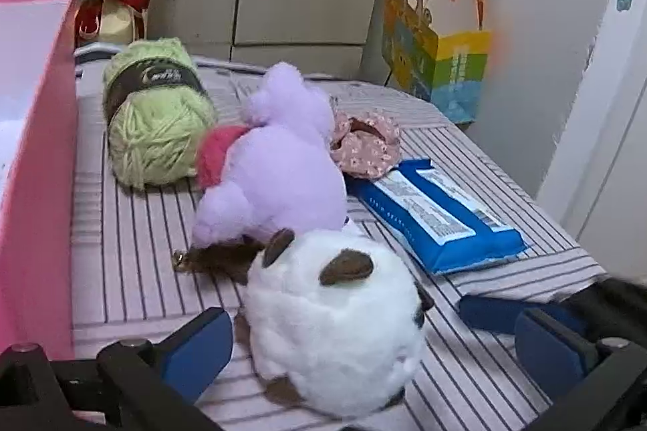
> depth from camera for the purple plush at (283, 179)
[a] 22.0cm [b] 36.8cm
[a]
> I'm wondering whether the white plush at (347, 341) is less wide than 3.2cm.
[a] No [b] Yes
[a]
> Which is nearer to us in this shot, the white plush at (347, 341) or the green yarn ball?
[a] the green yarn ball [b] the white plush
[b]
